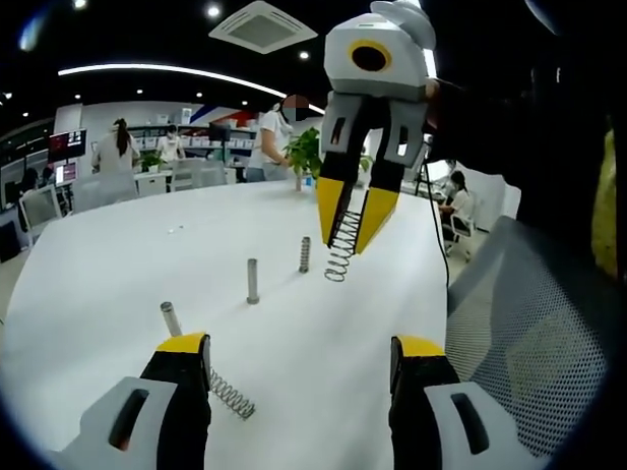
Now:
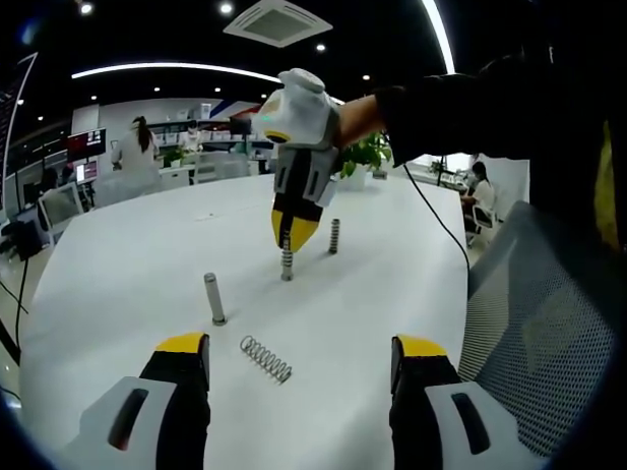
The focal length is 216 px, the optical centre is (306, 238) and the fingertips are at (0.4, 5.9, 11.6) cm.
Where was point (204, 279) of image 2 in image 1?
[161, 308]
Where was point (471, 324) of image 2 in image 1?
[450, 345]
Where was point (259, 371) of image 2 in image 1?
[221, 406]
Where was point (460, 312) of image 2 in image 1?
[441, 330]
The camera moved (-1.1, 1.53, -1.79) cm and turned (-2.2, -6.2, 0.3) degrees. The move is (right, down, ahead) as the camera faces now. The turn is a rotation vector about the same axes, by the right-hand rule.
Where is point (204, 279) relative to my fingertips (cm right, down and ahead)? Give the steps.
Same point in image 1: (161, 308)
Lens distortion: too large to triangulate
Estimated depth ≈ 18.0 cm
Right of the camera ≈ -9.3 cm
Down from the camera ≈ 3.8 cm
From the fingertips = (right, down, depth) − fingertips = (-9.3, 3.8, 18.0) − (0.4, 5.9, 11.6) = (-9.7, -2.1, 6.4) cm
If I closed now, would that point be between the fingertips? no
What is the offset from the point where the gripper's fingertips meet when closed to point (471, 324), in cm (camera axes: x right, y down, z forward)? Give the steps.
Same point in image 1: (450, 345)
Lens distortion: too large to triangulate
Estimated depth ≈ 20.8 cm
Right of the camera ≈ 22.0 cm
Down from the camera ≈ 11.5 cm
From the fingertips = (right, down, depth) − fingertips = (22.0, 11.5, 20.8) − (0.4, 5.9, 11.6) = (21.6, 5.6, 9.2) cm
If I closed now, would that point be between the fingertips? no
